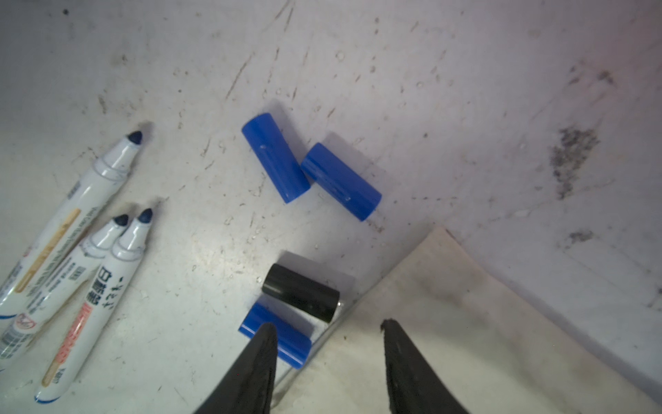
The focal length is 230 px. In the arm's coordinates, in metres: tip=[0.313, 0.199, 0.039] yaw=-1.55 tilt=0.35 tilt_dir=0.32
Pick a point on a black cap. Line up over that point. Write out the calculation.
Black cap: pixel (301, 297)
Going straight down, the gripper lands at: (326, 319)
Error right in the picture ≈ -0.011 m
Error up in the picture ≈ 0.009 m
Picture right, in the arm's axes = (cos(yaw), sin(yaw)) = (cos(-1.55), sin(-1.55)) = (0.021, -1.000)
Picture up, in the arm's axes = (-sin(yaw), cos(yaw)) = (1.000, 0.021)
Move = error right × picture right + error up × picture up = -0.011 × (0.021, -1.000) + 0.009 × (1.000, 0.021) = (0.009, 0.011) m
New position = tip + move = (0.313, 0.199) + (0.009, 0.011) = (0.322, 0.210) m
Distance to move = √(0.009² + 0.011²) = 0.014 m
Lined up before moving (within 0.02 m)? 0.014 < 0.02, so yes
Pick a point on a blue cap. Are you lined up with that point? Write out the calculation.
Blue cap: pixel (293, 344)
Going straight down, the gripper lands at: (326, 319)
Error right in the picture ≈ -0.016 m
Error up in the picture ≈ -0.015 m
Picture right, in the arm's axes = (cos(yaw), sin(yaw)) = (cos(-1.55), sin(-1.55)) = (0.021, -1.000)
Picture up, in the arm's axes = (-sin(yaw), cos(yaw)) = (1.000, 0.021)
Move = error right × picture right + error up × picture up = -0.016 × (0.021, -1.000) + (-0.015) × (1.000, 0.021) = (-0.015, 0.016) m
New position = tip + move = (0.313, 0.199) + (-0.015, 0.016) = (0.298, 0.215) m
Distance to move = √((-0.015)² + 0.016²) = 0.022 m
Lined up (within 0.02 m)? 0.022 ≥ 0.02, so no
